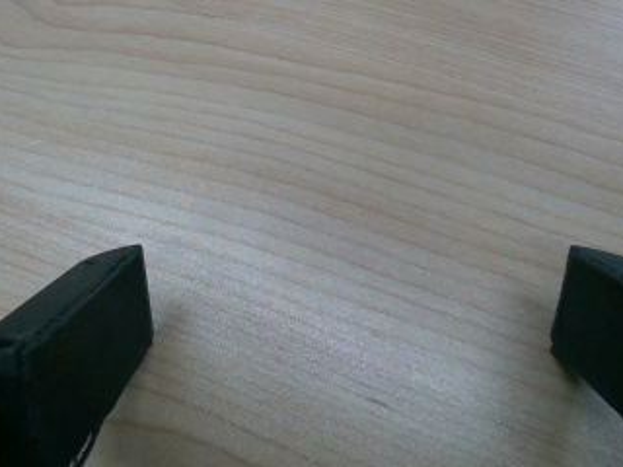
Is it the case that the surface at (396, 392) is closer to the camera than the surface at (127, 201)? Yes or no?
=> Yes
How much distance lies between the surface at (322, 265) and the surface at (513, 246), point to point? Reply in plain English.
=> It's about 5 cm.
Checking: how far is the surface at (322, 265) from my camera right now? Reply in plain English.
=> I'd estimate 11 cm.
How far is the surface at (513, 246) from where the picture was taken? Reply in plain English.
=> 11 cm, roughly.
